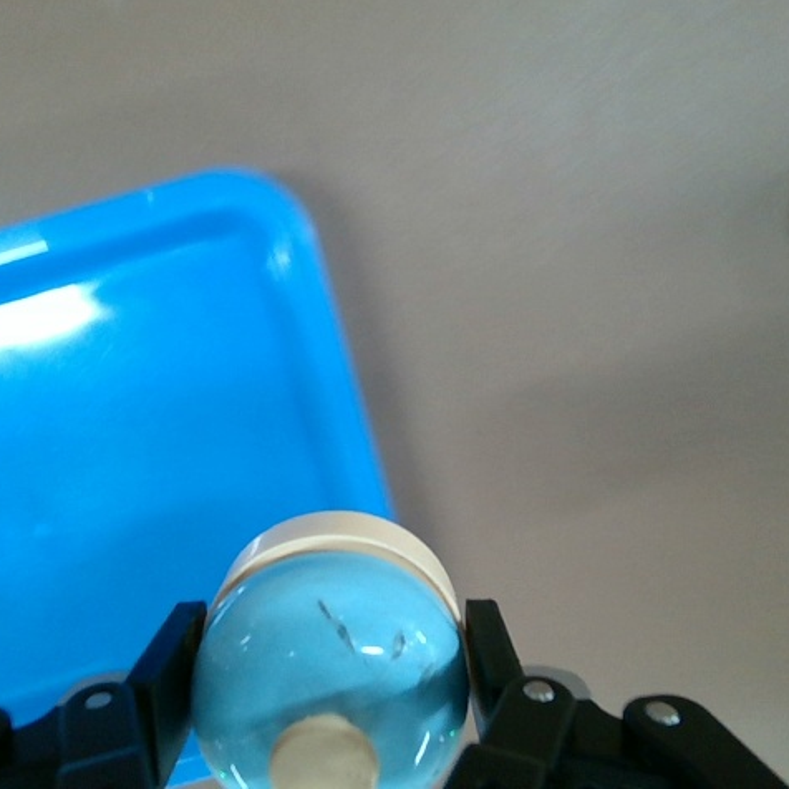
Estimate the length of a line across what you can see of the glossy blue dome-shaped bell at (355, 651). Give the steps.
True size ≈ 5.3 cm
Endpoints: (199, 651), (463, 651)
Size in pixels = 463 - 199 = 264 px
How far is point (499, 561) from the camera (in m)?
0.318
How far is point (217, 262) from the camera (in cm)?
28.2
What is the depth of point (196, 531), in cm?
30.6
